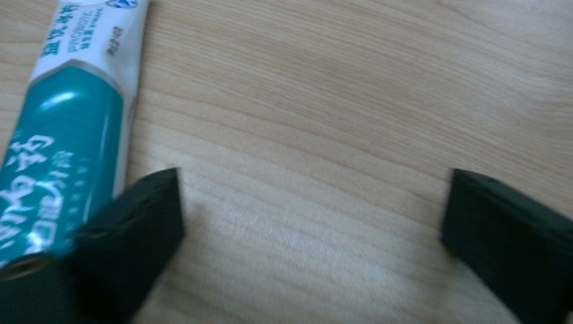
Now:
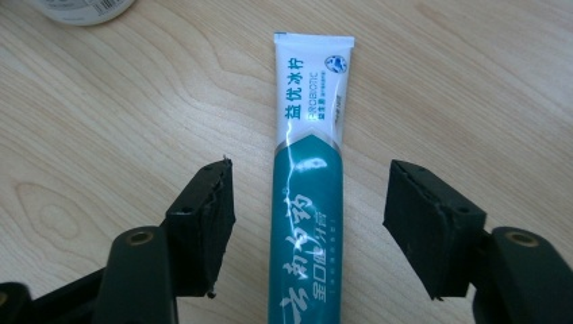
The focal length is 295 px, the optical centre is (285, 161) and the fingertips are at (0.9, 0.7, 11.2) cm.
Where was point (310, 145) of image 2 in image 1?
[66, 77]
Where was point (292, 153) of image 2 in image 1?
[38, 90]
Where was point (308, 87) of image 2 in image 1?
[77, 23]
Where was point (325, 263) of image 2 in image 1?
[56, 217]
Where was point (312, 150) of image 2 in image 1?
[67, 82]
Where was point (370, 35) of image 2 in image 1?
out of view
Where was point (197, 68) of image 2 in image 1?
out of view
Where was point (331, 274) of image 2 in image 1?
[67, 232]
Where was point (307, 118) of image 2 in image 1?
[66, 51]
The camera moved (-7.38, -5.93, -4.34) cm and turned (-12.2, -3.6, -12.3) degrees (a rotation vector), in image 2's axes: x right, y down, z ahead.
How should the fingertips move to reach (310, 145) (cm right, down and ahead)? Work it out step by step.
Same point in image 1: (66, 77)
Lens distortion: small
With the camera's turn undone = (66, 77) rotated by (12.2, 3.6, 12.3) degrees = (103, -38)
Parallax in x = 103 - 310 = -207 px
Pixels from centre = 103 - 285 = -182 px
Depth = (focal length * move right - pixels from centre * move ahead) / parallax = (295 * (-7.38) - (-182) * (-4.34)) / (-207) = (-2177.1 - 789.88) / (-207) = -2966.98 / (-207) = 14.3 cm
Right of the camera = (x - centre x) * depth / focal length = (310 - 285) * 14.3 / 295 = 1.2 cm
Down from the camera = (y - centre y) * depth / focal length = (145 - 161) * 14.3 / 295 = -0.8 cm
Offset = (right, down, depth) - fingertips = (1.2, -0.8, 14.3) - (0.9, 0.7, 11.2) = (0.3, -1.5, 3.1) cm
Would the fingertips close on that exact spot? no
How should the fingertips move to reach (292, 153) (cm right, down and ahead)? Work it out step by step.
Same point in image 1: (38, 90)
Lens distortion: small
With the camera's turn undone = (38, 90) rotated by (12.2, 3.6, 12.3) degrees = (74, -29)
Parallax in x = 74 - 292 = -218 px
Pixels from centre = 74 - 285 = -211 px
Depth = (focal length * move right - pixels from centre * move ahead) / parallax = (295 * (-7.38) - (-211) * (-4.34)) / (-218) = (-2177.1 - 915.74) / (-218) = -3092.84 / (-218) = 14.2 cm
Right of the camera = (x - centre x) * depth / focal length = (292 - 285) * 14.2 / 295 = 0.3 cm
Down from the camera = (y - centre y) * depth / focal length = (153 - 161) * 14.2 / 295 = -0.4 cm
Offset = (right, down, depth) - fingertips = (0.3, -0.4, 14.2) - (0.9, 0.7, 11.2) = (-0.6, -1.1, 3.0) cm
Would the fingertips close on that exact spot? no
